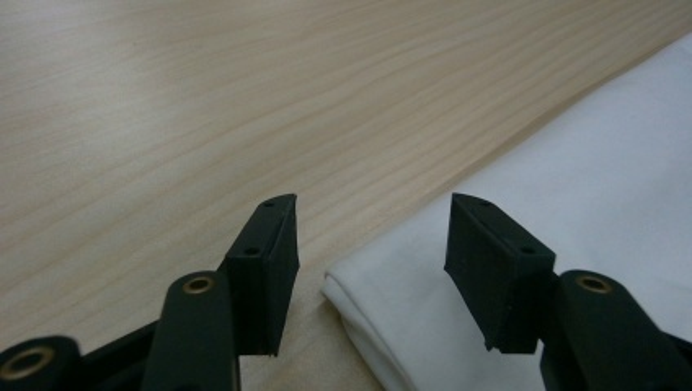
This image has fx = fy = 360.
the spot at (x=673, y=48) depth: 22.9cm.
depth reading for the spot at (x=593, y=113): 17.7cm.
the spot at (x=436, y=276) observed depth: 10.0cm.
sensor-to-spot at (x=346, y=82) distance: 19.0cm.
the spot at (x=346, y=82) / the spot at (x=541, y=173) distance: 10.5cm.
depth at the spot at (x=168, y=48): 19.1cm.
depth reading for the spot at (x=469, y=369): 8.7cm.
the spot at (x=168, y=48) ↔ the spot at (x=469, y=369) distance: 20.5cm.
